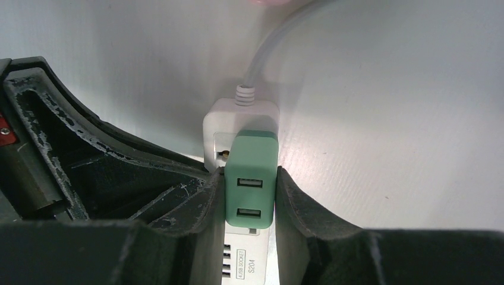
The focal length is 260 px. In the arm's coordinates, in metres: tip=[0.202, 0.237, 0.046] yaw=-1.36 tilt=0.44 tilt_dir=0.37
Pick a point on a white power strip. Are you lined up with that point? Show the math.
White power strip: at (245, 240)
Spot straight below the gripper: (251, 171)
Error right in the picture ≈ -0.005 m
Error up in the picture ≈ -0.056 m
Picture right, in the arm's axes = (cos(yaw), sin(yaw)) = (cos(-1.36), sin(-1.36)) = (0.209, -0.978)
Picture up, in the arm's axes = (-sin(yaw), cos(yaw)) = (0.978, 0.209)
Move = error right × picture right + error up × picture up = -0.005 × (0.209, -0.978) + (-0.056) × (0.978, 0.209) = (-0.056, -0.007) m
New position = tip + move = (0.202, 0.237) + (-0.056, -0.007) = (0.146, 0.230) m
Length of the move = √((-0.056)² + (-0.007)²) = 0.056 m
Lined up (within 0.02 m)? 0.056 ≥ 0.02, so no
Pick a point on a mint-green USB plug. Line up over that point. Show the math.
Mint-green USB plug: at (252, 160)
Spot straight below the gripper: (251, 171)
Error right in the picture ≈ 0.002 m
Error up in the picture ≈ 0.017 m
Picture right, in the arm's axes = (cos(yaw), sin(yaw)) = (cos(-1.36), sin(-1.36)) = (0.209, -0.978)
Picture up, in the arm's axes = (-sin(yaw), cos(yaw)) = (0.978, 0.209)
Move = error right × picture right + error up × picture up = 0.002 × (0.209, -0.978) + 0.017 × (0.978, 0.209) = (0.017, 0.002) m
New position = tip + move = (0.202, 0.237) + (0.017, 0.002) = (0.219, 0.239) m
Length of the move = √(0.017² + 0.002²) = 0.017 m
Lined up before the move (within 0.02 m)? 0.017 < 0.02, so yes
